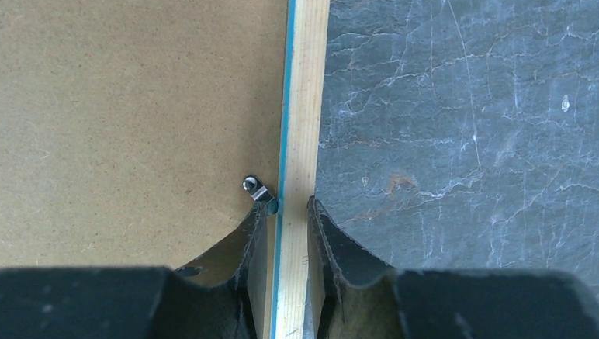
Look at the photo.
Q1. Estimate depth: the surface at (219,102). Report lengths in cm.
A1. 14

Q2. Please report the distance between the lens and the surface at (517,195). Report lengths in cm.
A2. 22

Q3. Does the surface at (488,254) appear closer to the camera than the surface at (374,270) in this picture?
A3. No

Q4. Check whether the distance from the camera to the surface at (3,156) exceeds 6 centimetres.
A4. Yes

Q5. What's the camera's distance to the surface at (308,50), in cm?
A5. 14

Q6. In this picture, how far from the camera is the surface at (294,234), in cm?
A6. 16

